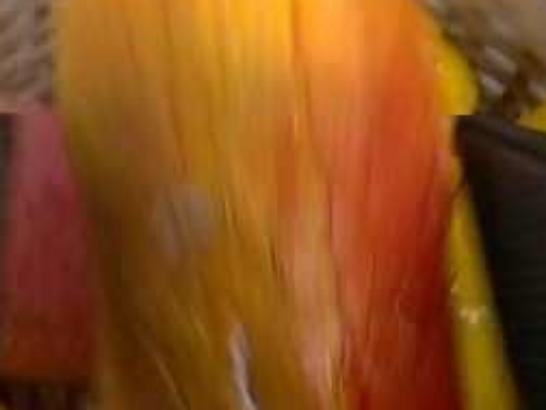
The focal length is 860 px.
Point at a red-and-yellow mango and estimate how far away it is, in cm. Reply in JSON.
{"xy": [241, 191], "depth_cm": 8.3}
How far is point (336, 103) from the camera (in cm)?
8.5
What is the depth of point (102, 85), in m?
0.10
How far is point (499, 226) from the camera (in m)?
0.09
